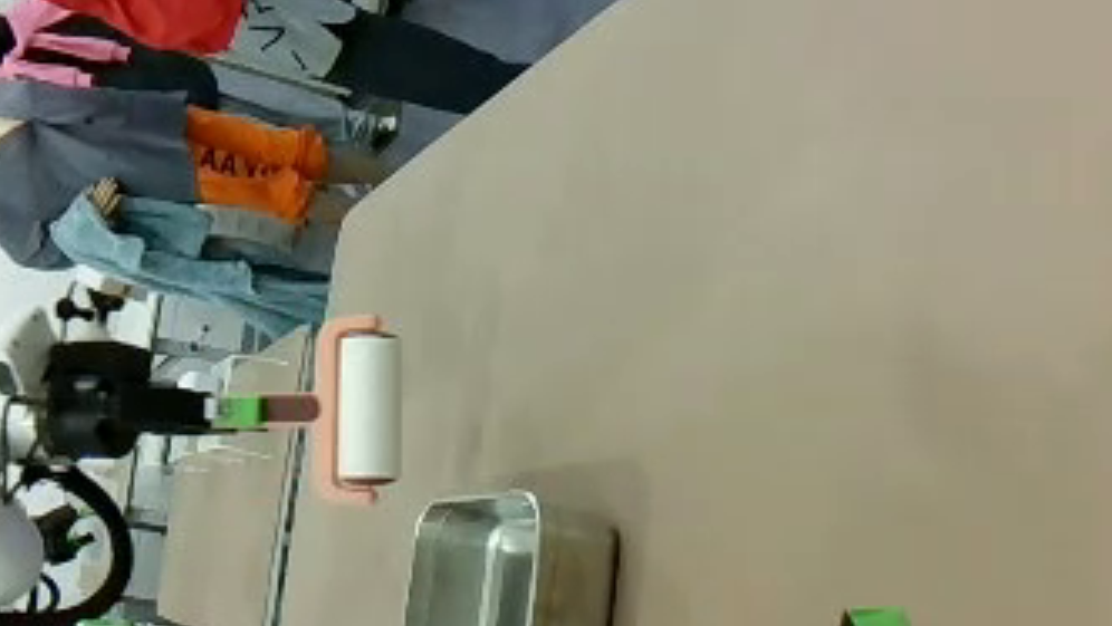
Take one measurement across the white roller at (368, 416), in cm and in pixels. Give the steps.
True span ≈ 10.3 cm
Edges: (368, 336), (368, 483)
Span in the image = 483 − 336 = 147 px
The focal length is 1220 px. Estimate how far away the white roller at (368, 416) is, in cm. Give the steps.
Distance from the camera = focal length × true span / span in the image = 1220 × 10.3 / 147 = 85.5 cm
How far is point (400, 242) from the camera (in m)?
1.127
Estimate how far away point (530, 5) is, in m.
3.258
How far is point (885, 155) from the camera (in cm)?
52.9
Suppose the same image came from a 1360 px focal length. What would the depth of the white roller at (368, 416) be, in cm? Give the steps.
Distance from the camera = focal length × true span / span in the image = 1360 × 10.3 / 147 = 95.3 cm
